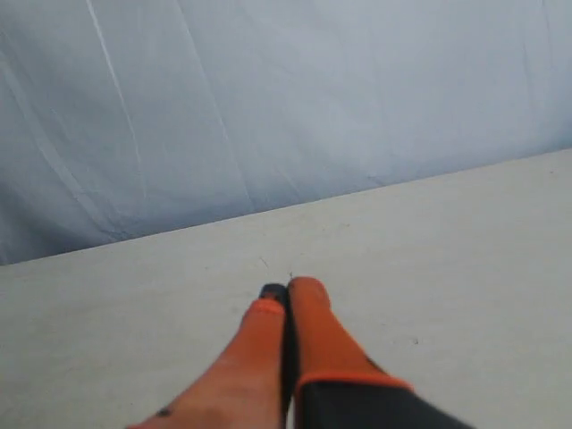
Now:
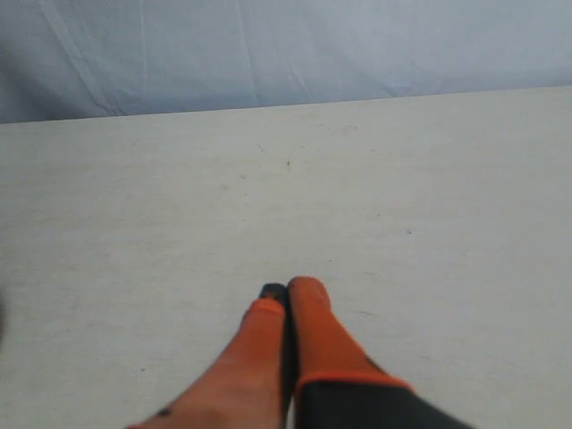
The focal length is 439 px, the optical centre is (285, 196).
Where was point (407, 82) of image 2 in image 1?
[388, 170]
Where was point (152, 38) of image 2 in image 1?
[148, 166]
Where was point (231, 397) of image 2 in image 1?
on the gripper
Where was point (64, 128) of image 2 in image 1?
[74, 262]
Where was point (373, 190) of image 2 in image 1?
[374, 297]
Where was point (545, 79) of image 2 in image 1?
[516, 150]
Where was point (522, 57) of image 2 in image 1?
[490, 135]
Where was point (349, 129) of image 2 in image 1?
[343, 228]
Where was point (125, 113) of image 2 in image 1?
[129, 233]
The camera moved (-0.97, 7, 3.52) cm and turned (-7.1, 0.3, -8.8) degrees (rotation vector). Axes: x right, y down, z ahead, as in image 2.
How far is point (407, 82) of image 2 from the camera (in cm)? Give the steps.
Match in image 1: (388, 170)
Lens distortion: small
Corrected for the turn = (388, 170) rotated by (7.1, -0.3, 8.8) degrees = (394, 131)
Parallax in y = 131 - 82 = 49 px
Pixels from centre = 131 - 196 = -65 px
Depth = (focal length · move down - pixels from centre · move ahead) / parallax = (439 · 7 - (-65) · 3.52) / 49 = (3073 - (-228.8)) / 49 = 3301.8 / 49 = 67.4 cm
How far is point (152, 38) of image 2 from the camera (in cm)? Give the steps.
Match in image 1: (148, 166)
Lens distortion: small
Corrected for the turn = (148, 166) rotated by (7.1, -0.3, 8.8) degrees = (153, 89)
Parallax in y = 89 - 38 = 51 px
Pixels from centre = 89 - 196 = -107 px
Depth = (focal length · move down - pixels from centre · move ahead) / parallax = (439 · 7 - (-107) · 3.52) / 51 = (3073 - (-376.64)) / 51 = 3449.64 / 51 = 67.6 cm
